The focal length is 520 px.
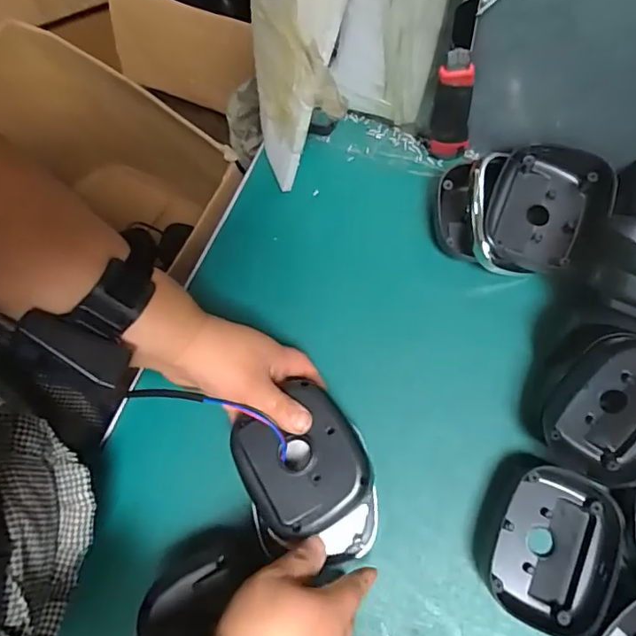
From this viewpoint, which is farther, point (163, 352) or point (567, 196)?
point (567, 196)

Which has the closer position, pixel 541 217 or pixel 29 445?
pixel 29 445

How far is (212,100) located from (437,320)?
2.831 feet

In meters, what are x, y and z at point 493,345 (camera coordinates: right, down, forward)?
(0.175, 0.026, 0.510)

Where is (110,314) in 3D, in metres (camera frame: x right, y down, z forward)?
(-0.139, -0.003, 0.352)

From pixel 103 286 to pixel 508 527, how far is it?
0.371 metres

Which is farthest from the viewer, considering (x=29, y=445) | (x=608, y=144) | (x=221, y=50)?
(x=221, y=50)

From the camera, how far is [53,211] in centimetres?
33.1

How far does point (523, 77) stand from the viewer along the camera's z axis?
1.399 ft

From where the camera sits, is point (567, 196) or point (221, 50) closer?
point (567, 196)

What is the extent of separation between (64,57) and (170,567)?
1032 millimetres

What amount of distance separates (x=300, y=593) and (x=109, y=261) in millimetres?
248

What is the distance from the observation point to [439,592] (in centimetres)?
44.4

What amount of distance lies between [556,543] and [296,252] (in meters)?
0.368

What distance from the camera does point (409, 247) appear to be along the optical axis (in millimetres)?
545

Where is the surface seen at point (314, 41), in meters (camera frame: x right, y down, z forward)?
(-0.003, -0.207, 0.375)

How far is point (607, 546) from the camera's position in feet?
1.401

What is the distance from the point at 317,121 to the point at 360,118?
0.050 m

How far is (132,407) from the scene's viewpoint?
483 millimetres

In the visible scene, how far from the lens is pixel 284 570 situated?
34.4 cm

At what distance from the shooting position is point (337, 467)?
0.402 meters

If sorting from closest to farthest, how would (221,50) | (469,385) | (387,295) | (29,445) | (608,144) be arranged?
1. (29,445)
2. (608,144)
3. (469,385)
4. (387,295)
5. (221,50)

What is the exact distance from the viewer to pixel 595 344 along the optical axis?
405mm
